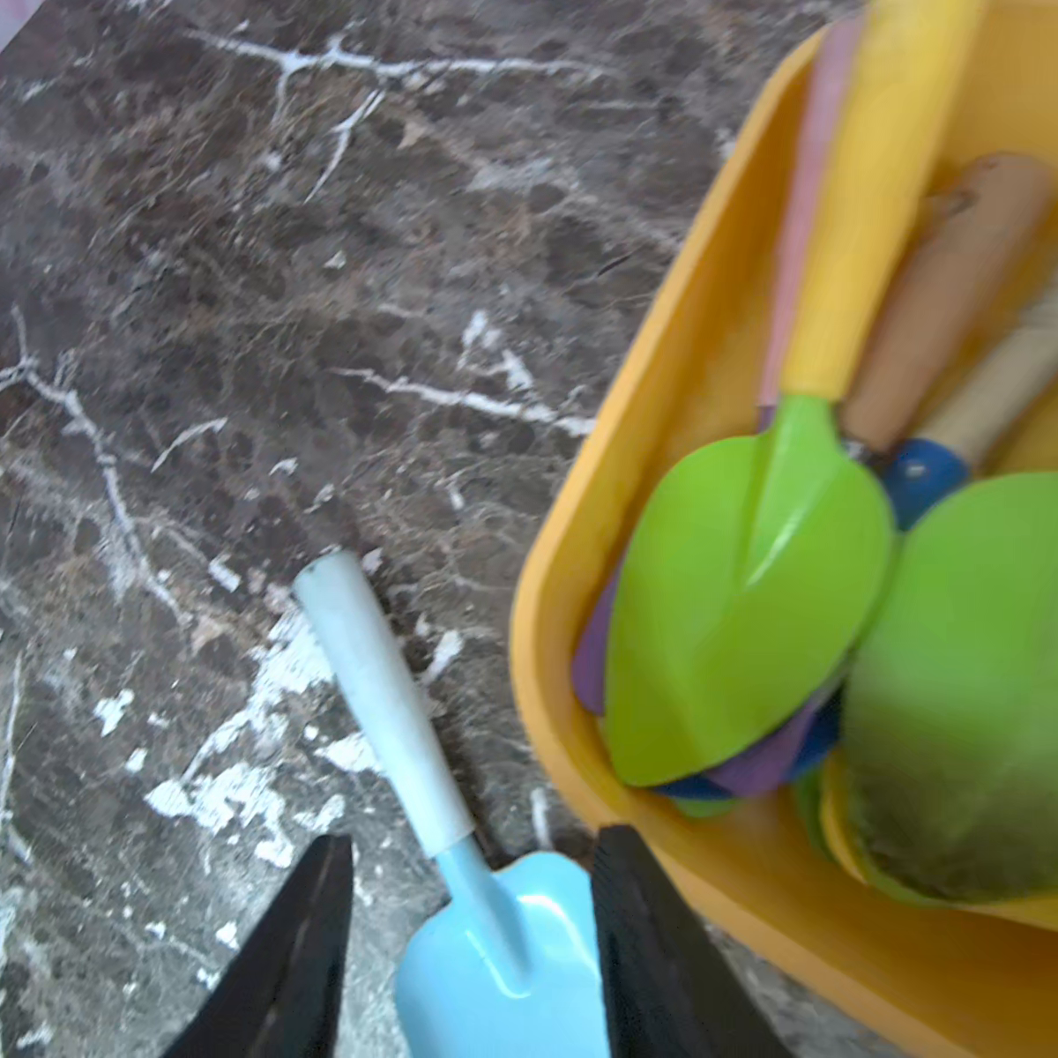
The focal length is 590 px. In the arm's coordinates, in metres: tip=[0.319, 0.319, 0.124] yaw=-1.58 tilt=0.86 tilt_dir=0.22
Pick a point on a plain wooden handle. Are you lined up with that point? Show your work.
Plain wooden handle: at (1034, 358)
Spot straight below the gripper: (546, 823)
Error right in the image: about 0.144 m
Error up in the image: about 0.114 m
Image right, in the arm's axes = (cos(yaw), sin(yaw)) = (cos(-1.58), sin(-1.58)) = (-0.009, -1.000)
Image up, in the arm's axes = (-sin(yaw), cos(yaw)) = (1.000, -0.009)
Move = error right * image right + error up * image up = 0.144 * (-0.009, -1.000) + 0.114 * (1.000, -0.009) = (0.113, -0.145) m
Goal = tip + move = (0.319, 0.319) + (0.113, -0.145) = (0.432, 0.174) m
Distance to move = sqrt(0.113^2 + (-0.145)^2) = 0.184 m
Lined up (within 0.02 m)? 0.184 >= 0.02, so no
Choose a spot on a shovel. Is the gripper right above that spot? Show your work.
Shovel: at (499, 979)
Spot straight below the gripper: (546, 823)
Error right in the image: about -0.014 m
Error up in the image: about -0.039 m
Image right, in the arm's axes = (cos(yaw), sin(yaw)) = (cos(-1.58), sin(-1.58)) = (-0.009, -1.000)
Image up, in the arm's axes = (-sin(yaw), cos(yaw)) = (1.000, -0.009)
Move = error right * image right + error up * image up = -0.014 * (-0.009, -1.000) + (-0.039) * (1.000, -0.009) = (-0.039, 0.014) m
Goal = tip + move = (0.319, 0.319) + (-0.039, 0.014) = (0.280, 0.333) m
Distance to move = sqrt((-0.039)^2 + 0.014^2) = 0.041 m
Lined up (within 0.02 m)? 0.041 >= 0.02, so no
